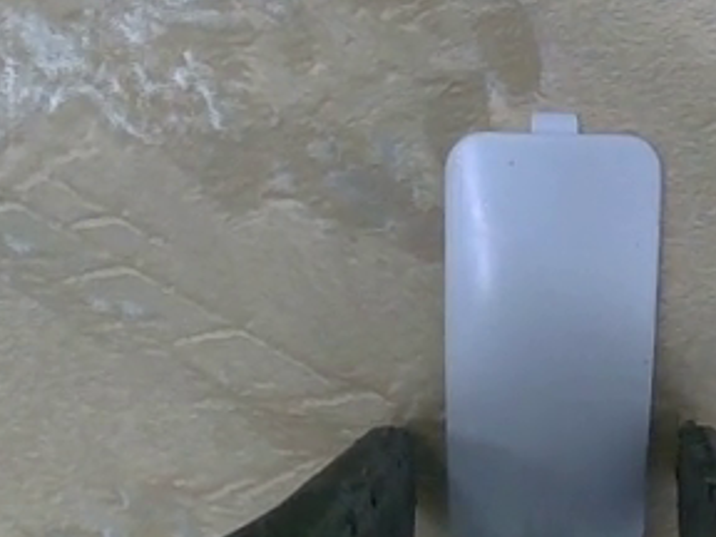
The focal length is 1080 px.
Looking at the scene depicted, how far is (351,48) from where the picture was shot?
13.7 cm

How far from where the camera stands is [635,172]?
134 millimetres

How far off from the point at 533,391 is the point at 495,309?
0.013m

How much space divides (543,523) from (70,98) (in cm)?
8.4

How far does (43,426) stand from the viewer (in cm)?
16.1

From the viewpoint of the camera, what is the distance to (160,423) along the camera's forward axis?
6.24 inches

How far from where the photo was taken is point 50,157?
148 millimetres

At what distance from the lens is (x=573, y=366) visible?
143 millimetres

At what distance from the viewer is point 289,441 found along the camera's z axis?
15.6 cm

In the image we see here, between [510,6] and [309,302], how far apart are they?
4.8 centimetres

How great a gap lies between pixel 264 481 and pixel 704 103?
81 millimetres

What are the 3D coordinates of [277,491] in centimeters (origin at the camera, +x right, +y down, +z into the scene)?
(-1.1, 3.2, 15.9)

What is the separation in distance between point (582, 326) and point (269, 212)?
44mm

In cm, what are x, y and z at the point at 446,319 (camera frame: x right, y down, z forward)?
(1.2, 0.7, 14.6)

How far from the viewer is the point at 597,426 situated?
0.145m

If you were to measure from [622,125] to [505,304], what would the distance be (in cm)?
2.8

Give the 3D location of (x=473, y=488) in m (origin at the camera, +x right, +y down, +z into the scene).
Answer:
(0.017, 0.031, 0.151)

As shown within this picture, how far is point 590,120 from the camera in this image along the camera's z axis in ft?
0.442
